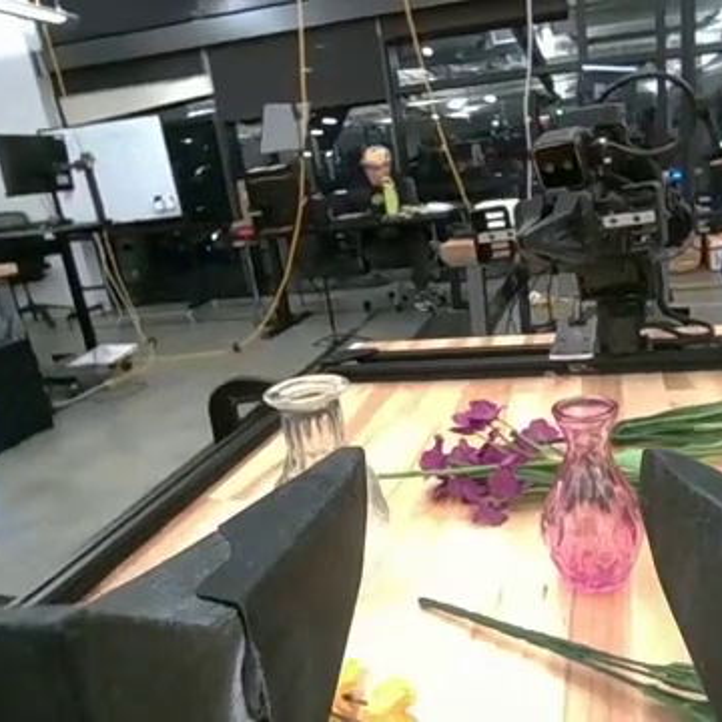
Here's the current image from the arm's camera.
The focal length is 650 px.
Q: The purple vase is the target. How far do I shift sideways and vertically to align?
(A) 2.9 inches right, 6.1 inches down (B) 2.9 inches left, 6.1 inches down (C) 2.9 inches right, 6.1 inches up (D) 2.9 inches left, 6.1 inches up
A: A
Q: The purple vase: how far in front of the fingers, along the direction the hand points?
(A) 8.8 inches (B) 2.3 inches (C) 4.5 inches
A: A
